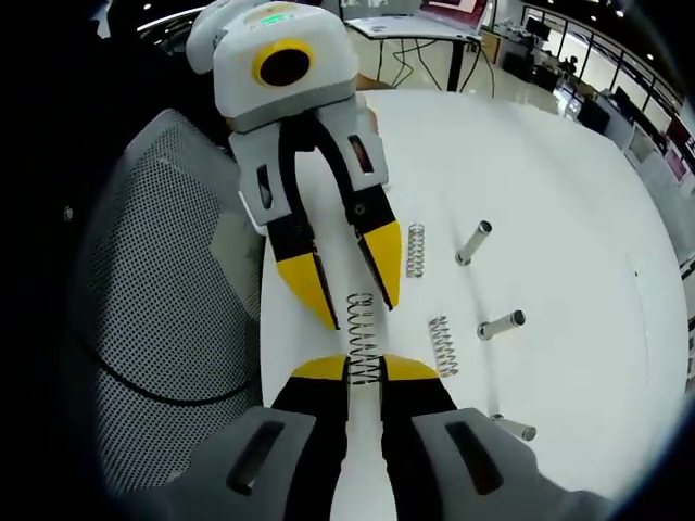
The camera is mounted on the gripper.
Prompt: More than 10 cm between the camera and the spot at (x=234, y=323)? (yes/no)
Response: yes

Prompt: Depth-wise, the spot at (x=261, y=226) or the spot at (x=311, y=203): which comes first?
Response: the spot at (x=261, y=226)

Prompt: Now find how far the spot at (x=261, y=226) is from the spot at (x=446, y=236). Round it.
Response: ~18 cm

